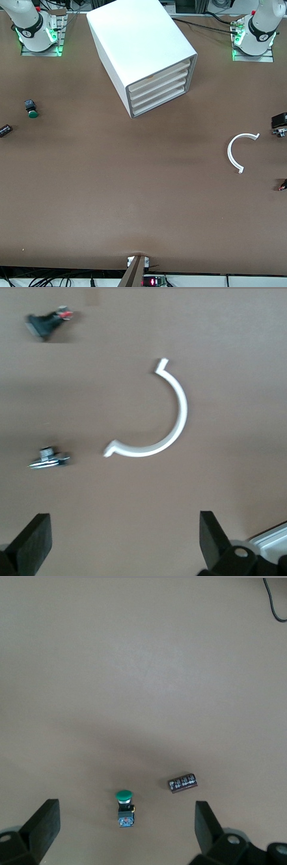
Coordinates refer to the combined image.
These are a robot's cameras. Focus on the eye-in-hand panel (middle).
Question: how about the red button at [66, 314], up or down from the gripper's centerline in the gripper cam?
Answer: Up

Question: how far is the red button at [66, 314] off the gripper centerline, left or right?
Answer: 4.1 in to the left

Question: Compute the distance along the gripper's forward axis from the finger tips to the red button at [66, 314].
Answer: Approx. 9.2 in

